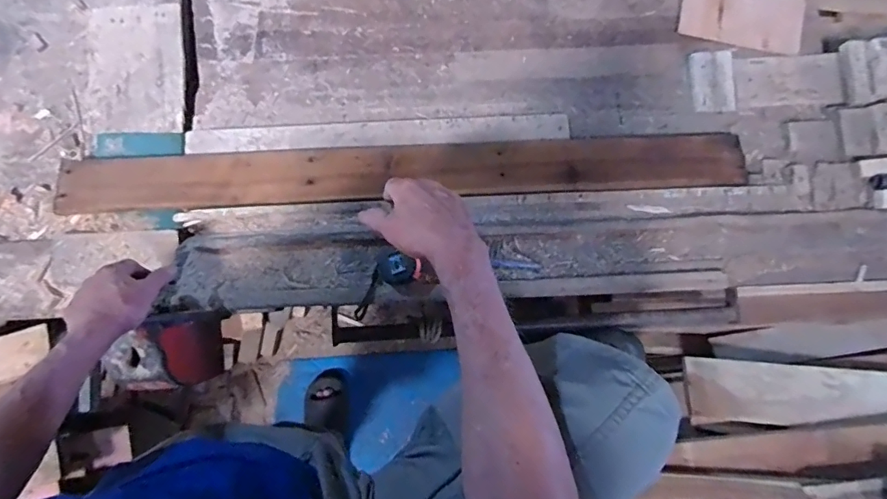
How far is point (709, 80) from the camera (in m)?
0.82
